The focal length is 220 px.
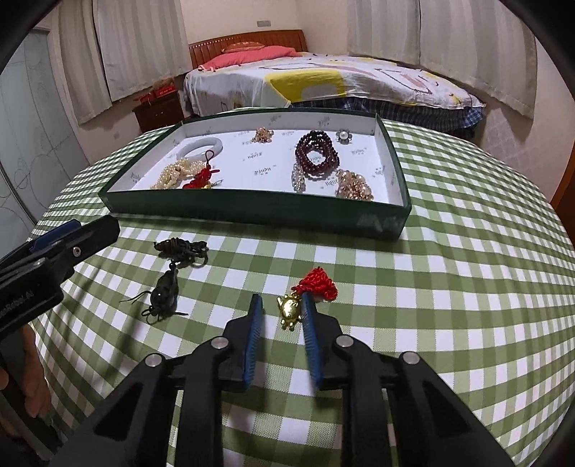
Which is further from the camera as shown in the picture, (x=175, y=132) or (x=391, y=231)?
(x=175, y=132)

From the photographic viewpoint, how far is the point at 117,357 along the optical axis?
112 millimetres

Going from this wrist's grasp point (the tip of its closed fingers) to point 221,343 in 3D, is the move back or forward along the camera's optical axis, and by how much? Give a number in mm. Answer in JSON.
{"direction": "back", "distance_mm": 53}

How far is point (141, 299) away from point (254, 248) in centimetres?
9.9

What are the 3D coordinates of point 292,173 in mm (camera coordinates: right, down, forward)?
(12, -74, 214)

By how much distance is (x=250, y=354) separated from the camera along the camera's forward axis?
7.6cm

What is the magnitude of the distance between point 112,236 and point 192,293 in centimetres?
6.8

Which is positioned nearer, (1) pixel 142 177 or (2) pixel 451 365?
(2) pixel 451 365

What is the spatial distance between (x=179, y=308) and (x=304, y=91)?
54.1 centimetres

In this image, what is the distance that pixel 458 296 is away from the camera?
11.6 centimetres

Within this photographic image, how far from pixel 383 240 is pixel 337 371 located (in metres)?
0.117

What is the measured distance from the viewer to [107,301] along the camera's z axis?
0.143m

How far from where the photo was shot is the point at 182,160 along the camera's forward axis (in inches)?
9.33

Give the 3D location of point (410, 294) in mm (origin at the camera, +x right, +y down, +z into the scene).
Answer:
(85, 31, 125)

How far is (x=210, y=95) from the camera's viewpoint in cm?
85.0

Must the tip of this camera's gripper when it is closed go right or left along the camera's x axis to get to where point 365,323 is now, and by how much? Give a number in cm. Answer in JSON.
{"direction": "right", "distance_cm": 4.9}

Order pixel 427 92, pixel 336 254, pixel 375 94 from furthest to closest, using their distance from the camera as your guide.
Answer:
pixel 427 92 > pixel 375 94 > pixel 336 254

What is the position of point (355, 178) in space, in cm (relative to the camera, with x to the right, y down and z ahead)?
(6.7, -6.1, 18.3)

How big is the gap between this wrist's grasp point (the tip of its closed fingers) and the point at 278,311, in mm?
3

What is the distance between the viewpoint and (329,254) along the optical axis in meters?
0.152

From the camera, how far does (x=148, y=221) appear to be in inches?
7.91

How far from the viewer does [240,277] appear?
0.148 m

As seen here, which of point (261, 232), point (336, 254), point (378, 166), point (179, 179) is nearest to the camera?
point (336, 254)

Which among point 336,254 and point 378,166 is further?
point 378,166

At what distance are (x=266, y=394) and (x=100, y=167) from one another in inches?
23.11

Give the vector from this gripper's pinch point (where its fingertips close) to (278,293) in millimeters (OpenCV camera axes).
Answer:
(-3, -7, 8)

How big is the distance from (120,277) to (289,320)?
0.501ft
